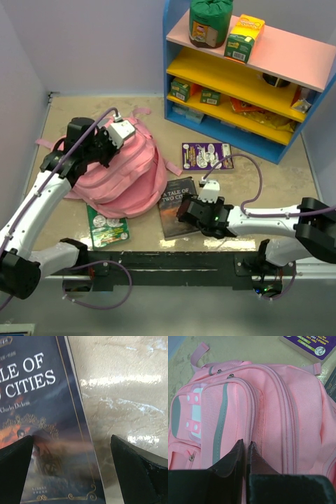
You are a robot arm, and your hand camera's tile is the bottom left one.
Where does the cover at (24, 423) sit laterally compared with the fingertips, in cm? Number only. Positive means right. -5.2
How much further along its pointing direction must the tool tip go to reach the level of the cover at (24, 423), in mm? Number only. 14
